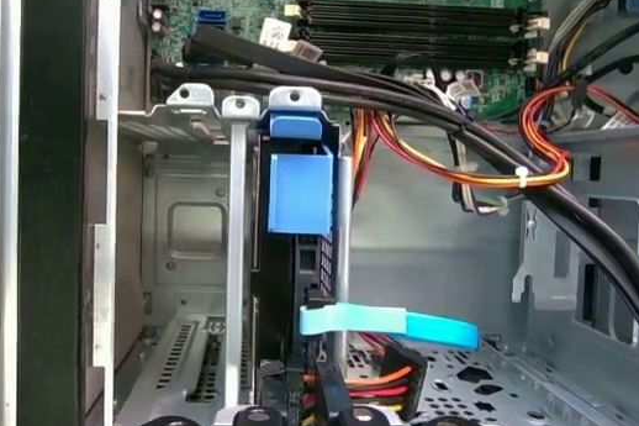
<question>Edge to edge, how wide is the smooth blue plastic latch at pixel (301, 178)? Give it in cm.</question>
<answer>2.1</answer>
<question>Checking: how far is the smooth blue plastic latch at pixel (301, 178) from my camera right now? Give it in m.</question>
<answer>0.161</answer>
